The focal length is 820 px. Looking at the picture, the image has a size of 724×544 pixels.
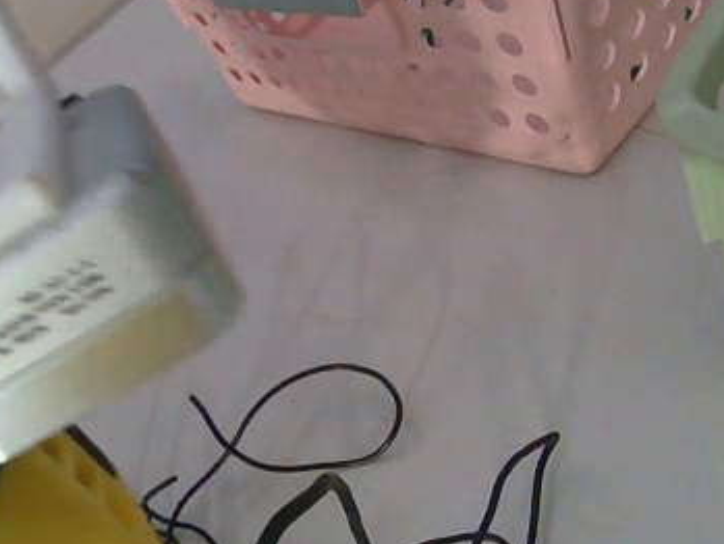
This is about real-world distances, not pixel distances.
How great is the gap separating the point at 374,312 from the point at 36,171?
19.4cm

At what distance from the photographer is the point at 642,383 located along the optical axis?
21.9 centimetres

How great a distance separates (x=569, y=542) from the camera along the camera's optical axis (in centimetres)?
19.6

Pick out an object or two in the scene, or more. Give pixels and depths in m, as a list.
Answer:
- pink basket (517, 28): 0.240 m

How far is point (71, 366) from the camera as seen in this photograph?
94 millimetres

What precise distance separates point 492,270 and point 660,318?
0.178ft

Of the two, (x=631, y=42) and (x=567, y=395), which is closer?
(x=567, y=395)

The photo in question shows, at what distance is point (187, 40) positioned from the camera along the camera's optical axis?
492 millimetres

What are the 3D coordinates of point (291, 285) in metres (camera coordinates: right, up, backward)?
(-0.026, -0.005, -0.298)

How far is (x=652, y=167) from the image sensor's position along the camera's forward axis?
27.1 centimetres

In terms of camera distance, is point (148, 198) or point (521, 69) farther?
point (521, 69)

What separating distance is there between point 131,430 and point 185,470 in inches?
1.35

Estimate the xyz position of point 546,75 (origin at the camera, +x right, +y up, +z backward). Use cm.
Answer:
(5.2, 5.6, -25.0)

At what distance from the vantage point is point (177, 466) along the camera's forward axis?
0.259 metres

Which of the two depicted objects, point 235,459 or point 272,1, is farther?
point 272,1

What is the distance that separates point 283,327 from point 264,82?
13.0 centimetres

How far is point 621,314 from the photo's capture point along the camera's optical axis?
0.237m

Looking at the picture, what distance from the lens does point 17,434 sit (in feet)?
0.316
